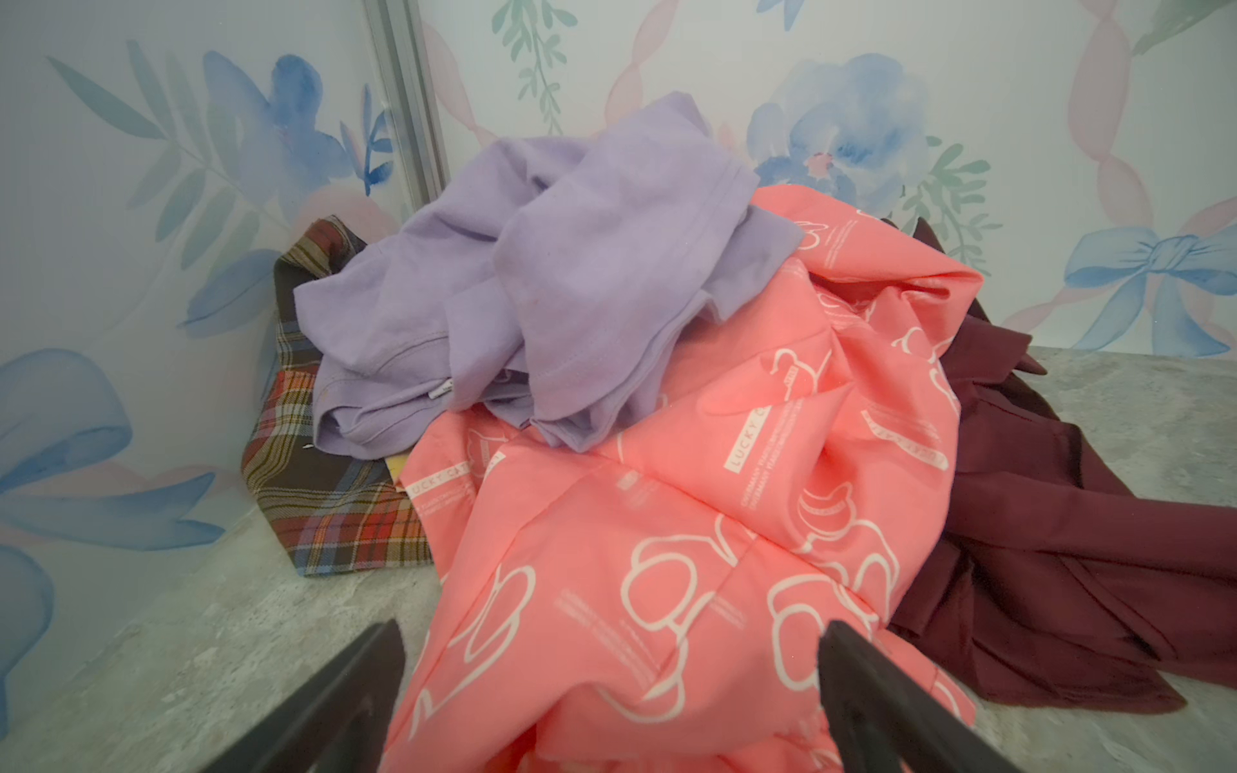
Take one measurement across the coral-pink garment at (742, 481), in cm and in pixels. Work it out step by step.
Physical span ≈ 21.6 cm
Endpoints: (401, 476), (949, 485)
Span in the image = √((949 - 401)² + (485 - 476)²) = 548 px
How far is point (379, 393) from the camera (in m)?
0.256
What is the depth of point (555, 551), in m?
0.125
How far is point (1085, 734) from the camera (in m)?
0.168
